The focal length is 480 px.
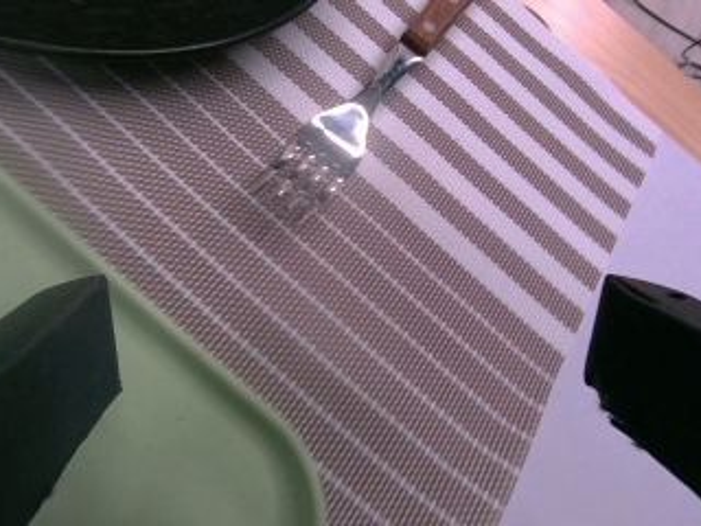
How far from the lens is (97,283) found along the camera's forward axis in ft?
0.258

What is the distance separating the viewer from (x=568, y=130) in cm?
22.7

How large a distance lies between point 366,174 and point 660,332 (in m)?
0.111

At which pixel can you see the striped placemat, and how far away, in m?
(456, 272), 0.176 m

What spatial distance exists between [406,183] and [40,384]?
0.142m

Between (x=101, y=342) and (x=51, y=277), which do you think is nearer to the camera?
(x=101, y=342)

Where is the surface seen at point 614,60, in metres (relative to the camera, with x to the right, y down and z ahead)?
(0.150, -0.116, 0.286)

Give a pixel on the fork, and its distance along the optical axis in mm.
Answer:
[325,147], 170 mm

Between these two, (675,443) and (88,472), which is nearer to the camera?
(675,443)

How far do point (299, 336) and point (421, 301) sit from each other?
1.83 inches

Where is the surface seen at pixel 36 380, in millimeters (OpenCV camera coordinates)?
(-43, 16, 61)

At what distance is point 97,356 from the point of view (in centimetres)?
7.8

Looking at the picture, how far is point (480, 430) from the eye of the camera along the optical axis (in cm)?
16.0

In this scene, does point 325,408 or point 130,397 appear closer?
point 130,397

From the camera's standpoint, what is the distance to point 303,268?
152 millimetres

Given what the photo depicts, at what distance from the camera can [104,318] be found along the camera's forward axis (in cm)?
8.0

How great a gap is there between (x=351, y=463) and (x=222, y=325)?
0.055 meters

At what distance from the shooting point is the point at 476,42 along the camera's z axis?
0.728 ft

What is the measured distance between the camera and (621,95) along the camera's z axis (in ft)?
0.830
